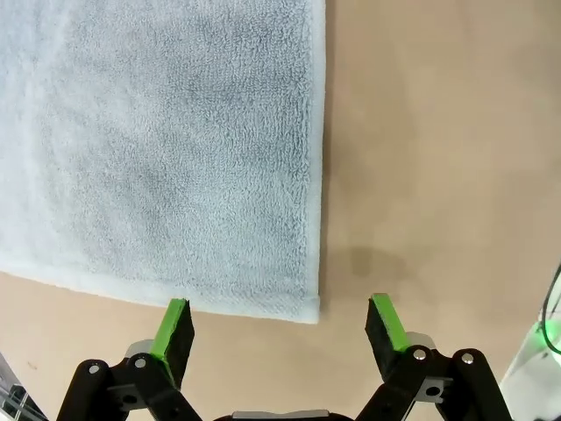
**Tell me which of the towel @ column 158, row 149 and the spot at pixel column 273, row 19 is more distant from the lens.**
the towel @ column 158, row 149

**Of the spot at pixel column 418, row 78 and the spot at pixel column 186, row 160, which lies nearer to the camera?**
the spot at pixel column 418, row 78

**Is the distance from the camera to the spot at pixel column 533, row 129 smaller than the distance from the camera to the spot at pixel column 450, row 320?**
yep

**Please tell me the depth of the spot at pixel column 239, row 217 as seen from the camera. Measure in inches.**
6 inches

